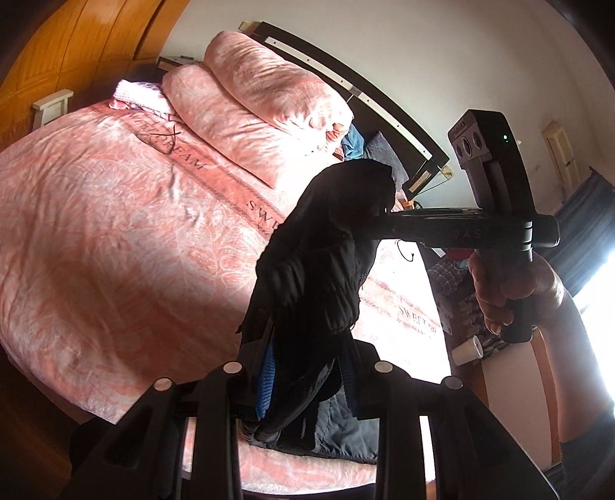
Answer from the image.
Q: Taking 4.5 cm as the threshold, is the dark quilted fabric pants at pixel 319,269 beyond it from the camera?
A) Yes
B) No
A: A) Yes
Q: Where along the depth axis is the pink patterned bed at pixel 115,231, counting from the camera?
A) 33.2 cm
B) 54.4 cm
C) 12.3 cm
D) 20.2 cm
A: A) 33.2 cm
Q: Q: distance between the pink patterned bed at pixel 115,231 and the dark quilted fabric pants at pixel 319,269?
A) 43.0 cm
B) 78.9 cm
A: A) 43.0 cm
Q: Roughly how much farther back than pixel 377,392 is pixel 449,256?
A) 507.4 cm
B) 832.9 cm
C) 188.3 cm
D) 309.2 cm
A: C) 188.3 cm
